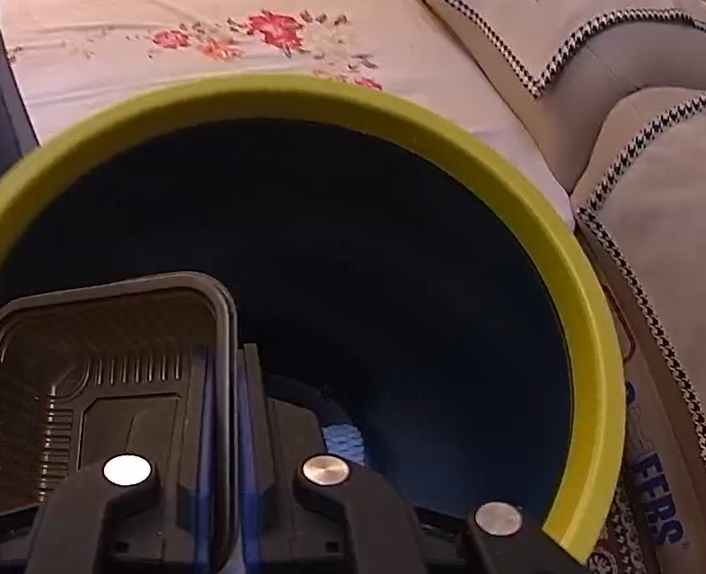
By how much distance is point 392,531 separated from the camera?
6.9 centimetres

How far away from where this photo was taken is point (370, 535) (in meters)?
0.068

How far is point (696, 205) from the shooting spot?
0.594 m

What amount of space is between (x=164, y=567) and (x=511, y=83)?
959 millimetres

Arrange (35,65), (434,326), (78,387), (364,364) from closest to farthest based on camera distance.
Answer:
(78,387) → (434,326) → (364,364) → (35,65)

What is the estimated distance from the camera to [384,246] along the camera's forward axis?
9.58 inches

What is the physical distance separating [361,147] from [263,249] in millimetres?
66

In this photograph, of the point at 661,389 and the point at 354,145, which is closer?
the point at 354,145

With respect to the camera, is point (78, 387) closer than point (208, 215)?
Yes

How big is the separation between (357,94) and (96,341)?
0.469 feet

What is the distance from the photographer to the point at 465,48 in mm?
1045

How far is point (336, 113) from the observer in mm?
213

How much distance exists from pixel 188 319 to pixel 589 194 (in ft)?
2.522

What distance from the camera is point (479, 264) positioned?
0.220 meters

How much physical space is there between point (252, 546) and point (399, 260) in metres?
0.184

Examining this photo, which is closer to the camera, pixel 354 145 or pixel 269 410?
pixel 269 410

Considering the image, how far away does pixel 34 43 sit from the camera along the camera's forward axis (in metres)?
0.880

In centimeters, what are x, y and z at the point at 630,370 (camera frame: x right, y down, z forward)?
(43.3, 13.5, 77.1)

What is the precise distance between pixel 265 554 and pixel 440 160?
0.569ft

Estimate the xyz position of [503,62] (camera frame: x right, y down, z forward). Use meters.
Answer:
(0.280, -0.378, 0.892)

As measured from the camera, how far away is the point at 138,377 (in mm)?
119

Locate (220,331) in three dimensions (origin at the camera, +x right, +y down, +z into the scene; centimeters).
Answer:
(-2.6, 0.9, 10.9)

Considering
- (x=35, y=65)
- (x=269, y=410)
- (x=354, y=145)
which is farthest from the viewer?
(x=35, y=65)
